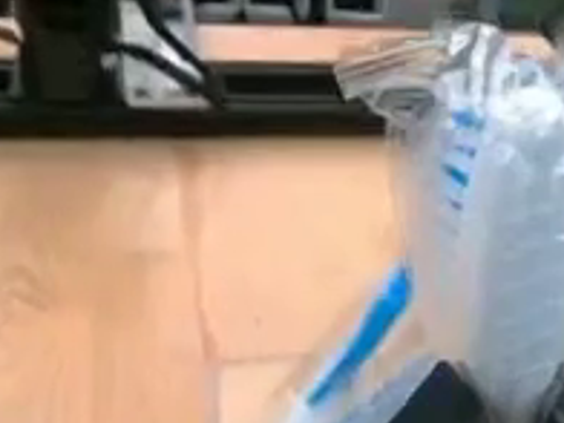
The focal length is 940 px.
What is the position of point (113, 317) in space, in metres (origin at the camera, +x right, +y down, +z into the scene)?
(-0.074, 0.048, 0.434)

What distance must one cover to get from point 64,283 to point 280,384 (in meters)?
0.121

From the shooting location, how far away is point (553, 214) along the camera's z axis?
9.2 centimetres

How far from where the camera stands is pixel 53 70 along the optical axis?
1.837ft

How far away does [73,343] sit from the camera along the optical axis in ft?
1.371

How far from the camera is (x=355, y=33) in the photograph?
2.447 ft

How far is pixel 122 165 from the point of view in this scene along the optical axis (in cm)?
55.0

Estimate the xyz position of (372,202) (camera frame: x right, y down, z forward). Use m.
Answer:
(0.054, -0.005, 0.533)

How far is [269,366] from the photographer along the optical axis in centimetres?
41.2

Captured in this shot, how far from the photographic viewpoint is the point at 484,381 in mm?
92

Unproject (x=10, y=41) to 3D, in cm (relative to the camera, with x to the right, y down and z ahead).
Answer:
(-17.1, -10.9, 63.0)

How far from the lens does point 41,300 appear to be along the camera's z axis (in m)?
0.444

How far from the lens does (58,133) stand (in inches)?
22.36

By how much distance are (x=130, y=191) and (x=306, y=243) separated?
4.12 inches
